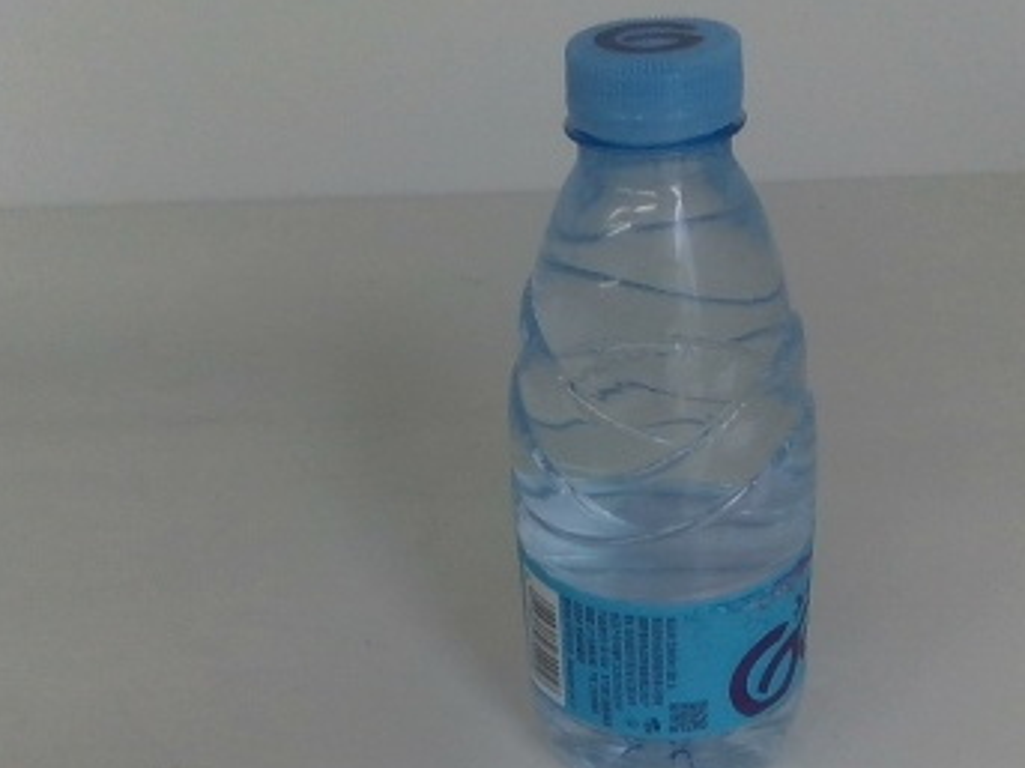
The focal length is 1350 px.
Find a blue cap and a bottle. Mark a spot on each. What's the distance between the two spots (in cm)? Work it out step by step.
Blue cap: at (652, 70), depth ≈ 22.5 cm
Bottle: at (658, 389), depth ≈ 25.0 cm
Gap across the image ≈ 5.1 cm
Depth gap = 25.0 - 22.5 = 2.5 cm
Distance = √(gap across the image² + depth gap²) = √(5.1² + 2.5²) = 5.7 cm
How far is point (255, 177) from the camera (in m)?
0.61
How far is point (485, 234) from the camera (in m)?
0.57
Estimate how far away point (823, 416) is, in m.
0.44
